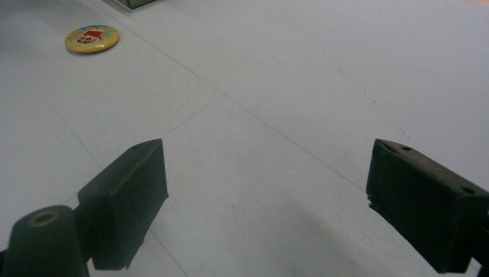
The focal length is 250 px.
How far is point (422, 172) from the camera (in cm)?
7.1
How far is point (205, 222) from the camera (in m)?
0.127
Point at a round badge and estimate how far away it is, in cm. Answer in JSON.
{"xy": [96, 37], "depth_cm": 21.6}
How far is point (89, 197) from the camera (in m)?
0.060
